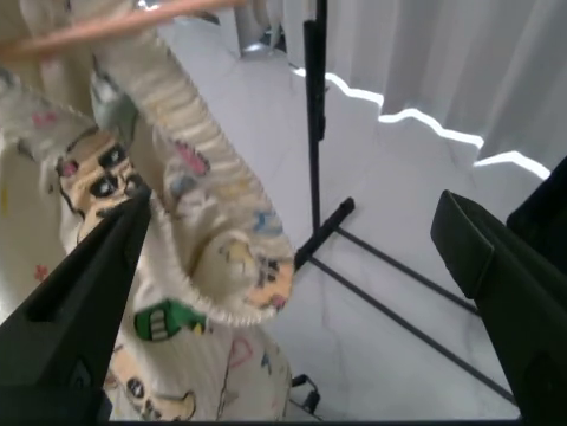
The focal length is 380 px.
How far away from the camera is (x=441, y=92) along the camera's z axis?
4.859 feet

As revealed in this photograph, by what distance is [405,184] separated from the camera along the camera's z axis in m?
1.420

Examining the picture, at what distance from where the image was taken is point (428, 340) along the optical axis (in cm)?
108.5

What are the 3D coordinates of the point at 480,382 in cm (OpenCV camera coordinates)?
(51.3, 44.4, 101.5)

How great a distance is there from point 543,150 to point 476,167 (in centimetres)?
21.8

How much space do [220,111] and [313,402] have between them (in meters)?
1.297

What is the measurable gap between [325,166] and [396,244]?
1.359ft

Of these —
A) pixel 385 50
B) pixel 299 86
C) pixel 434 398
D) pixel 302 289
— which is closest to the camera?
pixel 434 398

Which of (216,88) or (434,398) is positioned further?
(216,88)

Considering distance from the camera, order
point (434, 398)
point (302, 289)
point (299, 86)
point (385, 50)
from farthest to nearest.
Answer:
point (299, 86), point (385, 50), point (302, 289), point (434, 398)

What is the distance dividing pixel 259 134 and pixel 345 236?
60.9 centimetres

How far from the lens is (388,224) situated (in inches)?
52.37

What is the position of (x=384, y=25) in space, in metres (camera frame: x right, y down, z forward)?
(0.373, -0.697, 1.428)

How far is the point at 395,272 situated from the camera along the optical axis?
4.001 feet

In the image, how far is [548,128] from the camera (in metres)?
1.309

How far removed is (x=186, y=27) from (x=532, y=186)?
189.8 cm

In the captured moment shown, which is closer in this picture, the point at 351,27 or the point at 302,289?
the point at 302,289

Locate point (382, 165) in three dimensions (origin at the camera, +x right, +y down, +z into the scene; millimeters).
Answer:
(374, -184, 1480)

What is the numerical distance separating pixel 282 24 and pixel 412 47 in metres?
0.642

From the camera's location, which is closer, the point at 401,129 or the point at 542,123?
the point at 542,123

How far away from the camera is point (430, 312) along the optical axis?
3.729 ft

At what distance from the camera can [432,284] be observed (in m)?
1.183

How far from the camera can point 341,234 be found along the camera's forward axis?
1.312 m
